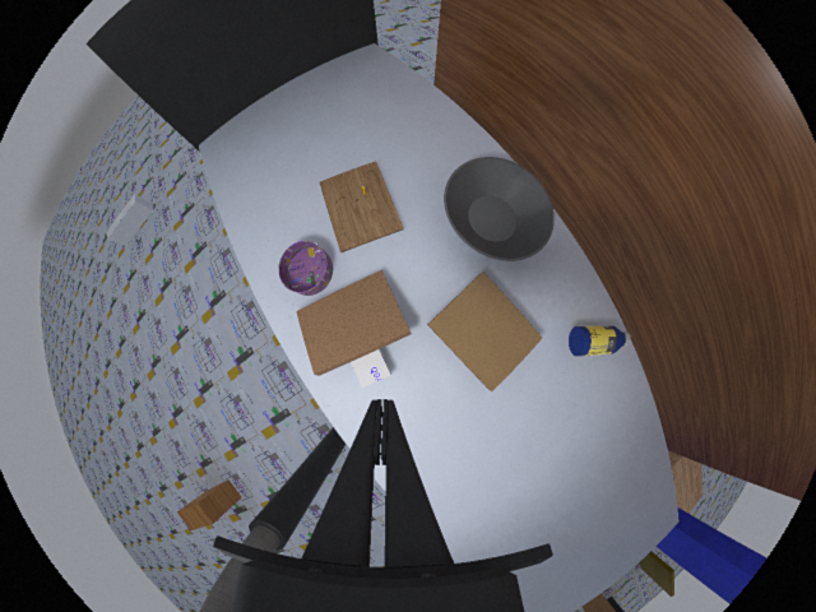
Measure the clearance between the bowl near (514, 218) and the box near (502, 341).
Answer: 29 mm
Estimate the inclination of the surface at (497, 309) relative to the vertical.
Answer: 90 degrees
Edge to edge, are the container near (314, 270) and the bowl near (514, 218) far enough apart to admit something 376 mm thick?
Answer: no
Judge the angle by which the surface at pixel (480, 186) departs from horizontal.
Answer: 47 degrees
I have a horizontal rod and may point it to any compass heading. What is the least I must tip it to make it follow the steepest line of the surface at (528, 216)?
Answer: 48 degrees
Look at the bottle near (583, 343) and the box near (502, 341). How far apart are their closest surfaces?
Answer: 70 mm
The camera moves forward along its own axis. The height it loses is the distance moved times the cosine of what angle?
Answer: 6 degrees
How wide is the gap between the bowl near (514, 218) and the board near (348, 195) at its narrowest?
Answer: 82 mm
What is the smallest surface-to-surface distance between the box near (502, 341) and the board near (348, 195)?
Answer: 143 mm
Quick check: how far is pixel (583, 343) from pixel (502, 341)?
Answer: 144 mm
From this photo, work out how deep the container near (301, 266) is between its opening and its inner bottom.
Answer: 35 mm
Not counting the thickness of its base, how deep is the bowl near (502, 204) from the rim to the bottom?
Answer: 55 mm
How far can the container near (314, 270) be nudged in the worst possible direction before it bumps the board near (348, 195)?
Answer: 21 mm
